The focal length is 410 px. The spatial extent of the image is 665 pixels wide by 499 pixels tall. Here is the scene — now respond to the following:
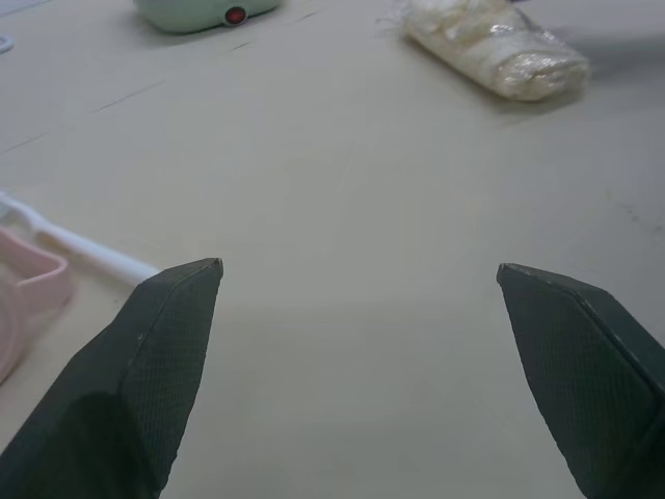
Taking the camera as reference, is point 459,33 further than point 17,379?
Yes

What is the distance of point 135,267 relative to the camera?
192mm

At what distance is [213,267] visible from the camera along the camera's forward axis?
0.09 m

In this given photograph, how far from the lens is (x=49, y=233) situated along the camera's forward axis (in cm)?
21.5

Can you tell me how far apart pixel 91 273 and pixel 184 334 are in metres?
0.15

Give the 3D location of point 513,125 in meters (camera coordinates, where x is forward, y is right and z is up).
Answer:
(0.250, 0.111, 0.077)

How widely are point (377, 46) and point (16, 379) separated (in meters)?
0.34

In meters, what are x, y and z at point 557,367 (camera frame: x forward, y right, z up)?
(0.076, 0.042, -0.022)

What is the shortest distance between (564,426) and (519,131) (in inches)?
8.41

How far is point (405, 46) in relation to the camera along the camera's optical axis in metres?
0.34

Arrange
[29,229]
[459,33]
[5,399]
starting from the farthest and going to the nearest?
[459,33] > [29,229] > [5,399]

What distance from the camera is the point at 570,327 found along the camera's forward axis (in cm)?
7.2

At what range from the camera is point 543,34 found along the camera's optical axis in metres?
0.31

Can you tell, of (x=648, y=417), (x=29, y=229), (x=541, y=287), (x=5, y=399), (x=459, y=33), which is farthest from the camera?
(x=459, y=33)

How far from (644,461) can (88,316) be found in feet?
0.63

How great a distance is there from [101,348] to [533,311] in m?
0.08

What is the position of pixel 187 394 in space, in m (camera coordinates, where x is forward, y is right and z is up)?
(0.077, -0.027, -0.027)

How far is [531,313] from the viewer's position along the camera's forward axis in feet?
0.28

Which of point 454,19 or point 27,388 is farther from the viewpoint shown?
point 454,19

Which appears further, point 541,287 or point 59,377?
point 541,287

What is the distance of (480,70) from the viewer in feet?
0.94

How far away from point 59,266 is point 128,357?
0.16 m

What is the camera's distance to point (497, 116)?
0.845 ft
